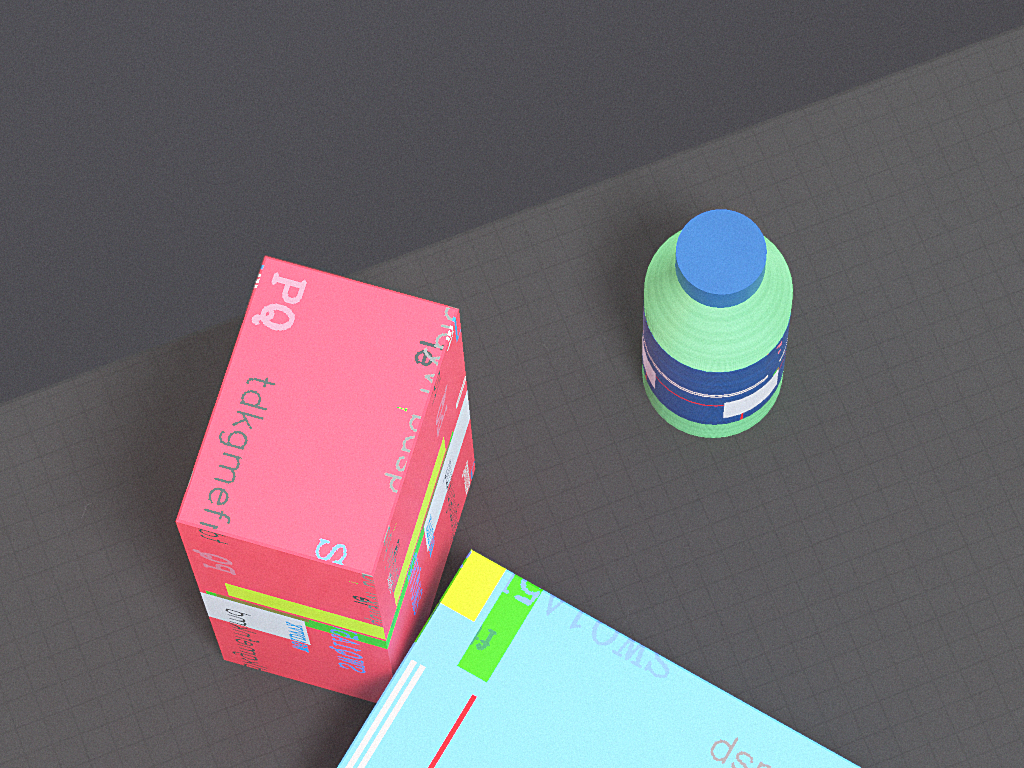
Input: What's the camera depth reading for the box at (330, 479)? [metres] No need to be exact. Number only.
Output: 1.3
Input: Estimate how far from the lens the bottle at (715, 325) is. [metres] No need to be exact. Number only.
Output: 1.3
Input: how far is it the spot at pixel (451, 543) to the spot at pixel (270, 286)
[metres] No need to be exact. Number only.
Output: 0.2
Input: Under 3 meters from the camera, the spot at pixel (463, 586)?
Output: yes
Input: how far is the spot at pixel (463, 586) from the spot at pixel (103, 341) in real life
[metres] No need to be exact. Number only.
Output: 0.8
